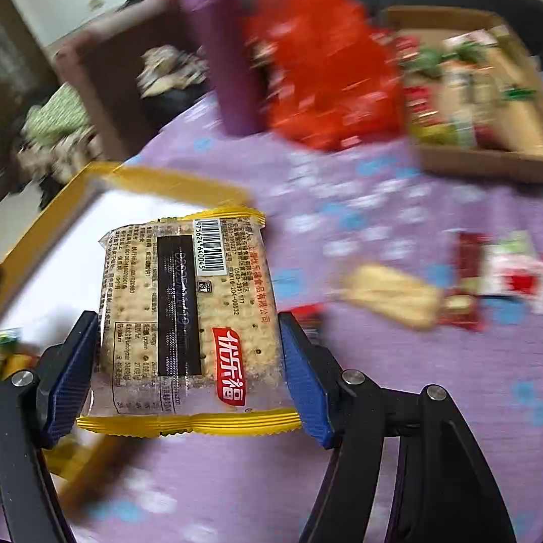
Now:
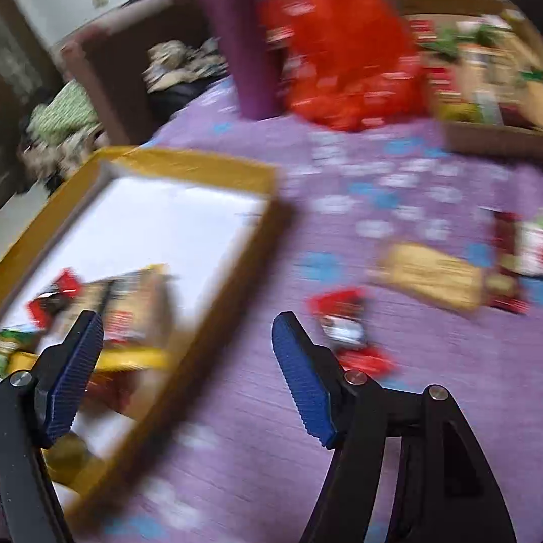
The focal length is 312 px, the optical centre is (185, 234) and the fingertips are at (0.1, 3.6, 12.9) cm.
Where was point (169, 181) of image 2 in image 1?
[152, 197]
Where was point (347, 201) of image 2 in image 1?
[315, 221]
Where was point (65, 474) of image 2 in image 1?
[55, 465]
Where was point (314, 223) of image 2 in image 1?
[283, 242]
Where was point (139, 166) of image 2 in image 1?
[124, 182]
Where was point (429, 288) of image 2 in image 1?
[388, 306]
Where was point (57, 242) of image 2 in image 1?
[49, 253]
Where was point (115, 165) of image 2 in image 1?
[102, 180]
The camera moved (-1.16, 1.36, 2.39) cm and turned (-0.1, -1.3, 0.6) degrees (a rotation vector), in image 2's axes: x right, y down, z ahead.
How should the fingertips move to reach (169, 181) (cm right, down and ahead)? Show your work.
Match in image 1: (152, 197)
Lens distortion: small
With the camera's turn undone = (152, 197) rotated by (0.1, 1.3, -0.6) degrees = (159, 197)
Shift in y = 197 - 181 = 16 px
Pixels from centre = 197 - 234 = -37 px
Depth = (focal length * move down - pixels from centre * move ahead) / shift = (312 * 1.36 - (-37) * 2.39) / 16 = (424.32 - (-88.43)) / 16 = 512.75 / 16 = 32.0 cm
Right of the camera = (x - centre x) * depth / focal length = (169 - 185) * 32.0 / 312 = -1.6 cm
Down from the camera = (y - centre y) * depth / focal length = (181 - 234) * 32.0 / 312 = -5.4 cm
Offset = (right, down, depth) - fingertips = (-1.6, -5.4, 32.0) - (0.1, 3.6, 12.9) = (-1.7, -9.0, 19.1) cm
Between the fingers? no
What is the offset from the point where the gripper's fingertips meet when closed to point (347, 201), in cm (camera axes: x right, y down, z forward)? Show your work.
Match in image 1: (315, 221)
Lens distortion: too large to triangulate
Depth by eye: about 23.0 cm
Right of the camera: about 13.3 cm
Down from the camera: about -2.7 cm
Offset = (right, down, depth) - fingertips = (13.3, -2.7, 23.0) - (0.1, 3.6, 12.9) = (13.2, -6.3, 10.1) cm
Between the fingers? no
